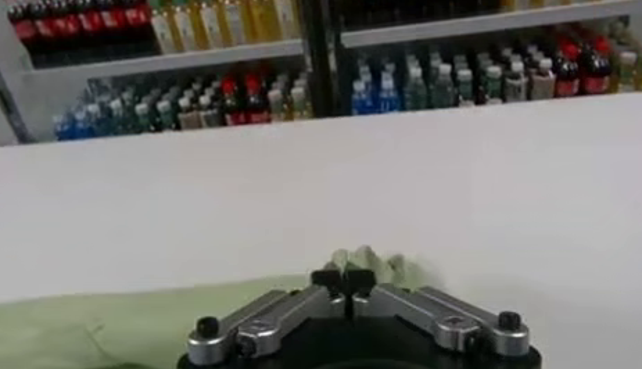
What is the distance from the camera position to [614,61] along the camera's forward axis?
1.258m

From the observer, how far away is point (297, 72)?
1.513 metres

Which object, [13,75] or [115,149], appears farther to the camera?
[13,75]

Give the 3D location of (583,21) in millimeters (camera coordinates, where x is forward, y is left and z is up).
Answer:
(1394, -816, 507)

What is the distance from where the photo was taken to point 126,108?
146.8cm

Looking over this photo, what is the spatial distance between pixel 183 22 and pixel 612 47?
48.55 inches

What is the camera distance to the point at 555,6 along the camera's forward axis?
1.168m

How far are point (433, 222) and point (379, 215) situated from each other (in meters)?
0.052

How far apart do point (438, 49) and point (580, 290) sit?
1223mm

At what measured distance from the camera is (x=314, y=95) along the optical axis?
4.187 feet

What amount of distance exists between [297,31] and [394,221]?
0.978 metres

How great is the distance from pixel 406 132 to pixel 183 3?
98.6cm

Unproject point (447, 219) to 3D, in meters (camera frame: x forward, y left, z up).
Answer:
(0.422, -0.117, -0.033)

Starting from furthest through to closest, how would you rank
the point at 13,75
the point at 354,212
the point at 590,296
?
the point at 13,75 > the point at 354,212 > the point at 590,296

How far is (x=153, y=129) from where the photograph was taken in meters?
1.486

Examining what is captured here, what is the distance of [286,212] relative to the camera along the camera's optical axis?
18.40 inches

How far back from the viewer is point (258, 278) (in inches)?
15.55

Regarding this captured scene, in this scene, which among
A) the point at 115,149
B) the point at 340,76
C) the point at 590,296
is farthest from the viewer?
the point at 340,76

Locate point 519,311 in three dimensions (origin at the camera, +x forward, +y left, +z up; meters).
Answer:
(0.330, -0.144, -0.092)

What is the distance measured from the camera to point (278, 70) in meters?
1.505

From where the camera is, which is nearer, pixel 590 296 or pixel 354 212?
pixel 590 296

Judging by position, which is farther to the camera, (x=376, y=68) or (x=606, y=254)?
(x=376, y=68)

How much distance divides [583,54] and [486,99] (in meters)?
0.293
